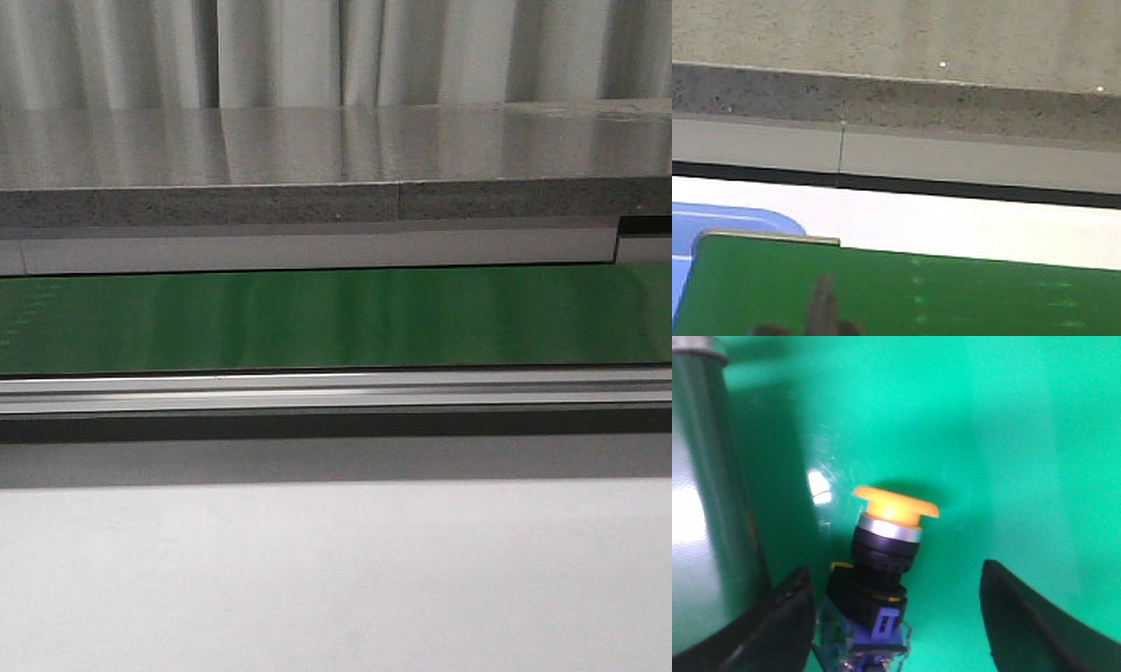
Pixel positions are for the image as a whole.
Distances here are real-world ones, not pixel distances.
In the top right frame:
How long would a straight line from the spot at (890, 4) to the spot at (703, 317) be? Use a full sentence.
The 3D distance between the spot at (890, 4) and the spot at (703, 317) comes to 41.2 cm.
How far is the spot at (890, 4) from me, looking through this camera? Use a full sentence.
The z-distance from the camera to the spot at (890, 4) is 70.9 cm.
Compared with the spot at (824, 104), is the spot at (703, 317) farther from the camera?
no
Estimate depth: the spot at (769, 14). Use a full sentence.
In this image, the depth of the spot at (769, 14) is roughly 66.1 cm.
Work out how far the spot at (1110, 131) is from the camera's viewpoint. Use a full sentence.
In camera coordinates, the spot at (1110, 131) has a depth of 59.5 cm.
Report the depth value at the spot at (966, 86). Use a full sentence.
The camera sees the spot at (966, 86) at a depth of 57.4 cm.
